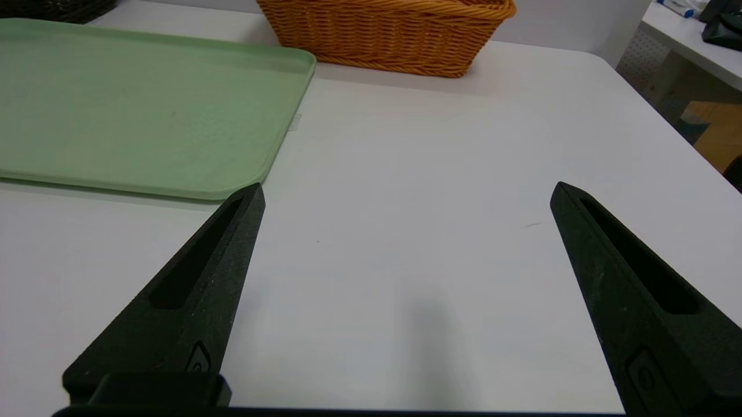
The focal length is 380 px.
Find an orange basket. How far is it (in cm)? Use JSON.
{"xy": [388, 31], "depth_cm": 40.6}
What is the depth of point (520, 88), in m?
0.446
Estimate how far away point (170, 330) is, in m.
0.067
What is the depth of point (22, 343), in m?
0.180
